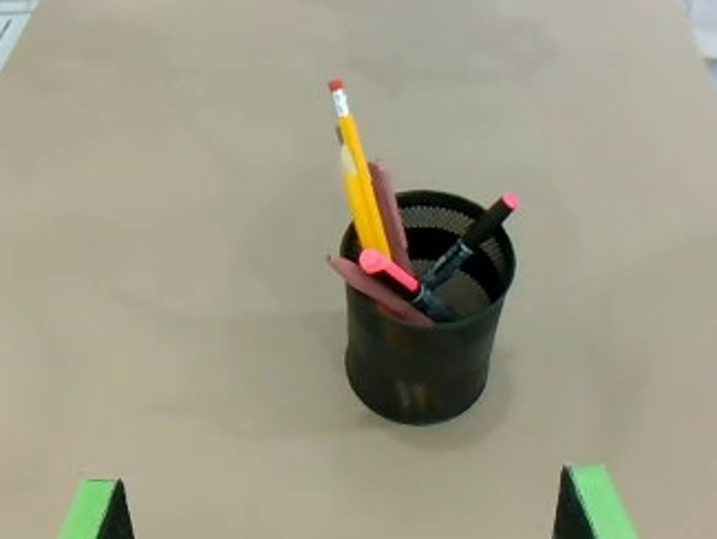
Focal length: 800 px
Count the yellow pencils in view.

Two yellow pencils

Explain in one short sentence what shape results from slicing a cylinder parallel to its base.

Slicing a right circular cylinder parallel to its base gives a circle.

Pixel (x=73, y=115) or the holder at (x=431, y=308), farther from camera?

pixel (x=73, y=115)

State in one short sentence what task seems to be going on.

The gripper seems to be handling writing tools kept in a desk cup.

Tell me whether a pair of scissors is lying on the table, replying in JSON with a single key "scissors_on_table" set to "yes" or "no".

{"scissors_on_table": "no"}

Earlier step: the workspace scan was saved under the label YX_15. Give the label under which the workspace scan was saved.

YX_15

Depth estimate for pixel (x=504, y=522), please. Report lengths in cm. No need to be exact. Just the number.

40

